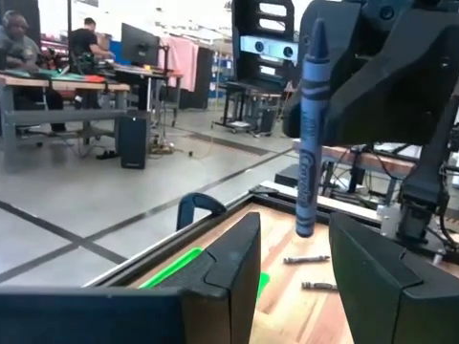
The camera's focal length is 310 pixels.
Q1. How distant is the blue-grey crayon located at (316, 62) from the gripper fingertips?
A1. ~56 mm.

